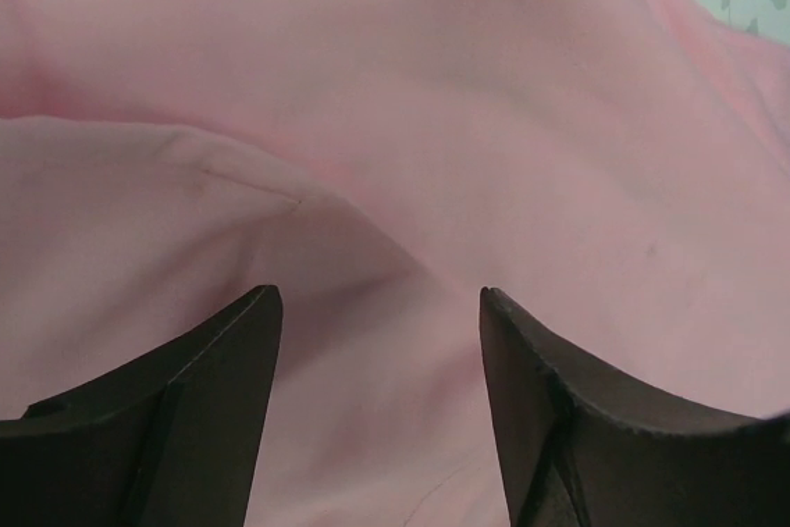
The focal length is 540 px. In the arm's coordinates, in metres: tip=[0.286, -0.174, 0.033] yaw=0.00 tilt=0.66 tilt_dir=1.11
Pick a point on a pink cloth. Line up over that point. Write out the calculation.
Pink cloth: at (381, 92)
Going straight down, the gripper lands at: (355, 265)
Error right in the image ≈ 0.009 m
Error up in the image ≈ 0.054 m
Image right, in the arm's axes = (cos(yaw), sin(yaw)) = (cos(0.00), sin(0.00)) = (1.000, 0.000)
Image up, in the arm's axes = (-sin(yaw), cos(yaw)) = (0.000, 1.000)
Move = error right × image right + error up × image up = 0.009 × (1.000, 0.000) + 0.054 × (0.000, 1.000) = (0.009, 0.054) m
Goal = tip + move = (0.286, -0.174) + (0.009, 0.054) = (0.295, -0.120) m
Length of the move = √(0.009² + 0.054²) = 0.055 m
Lined up already (within 0.02 m)? 0.055 ≥ 0.02, so no
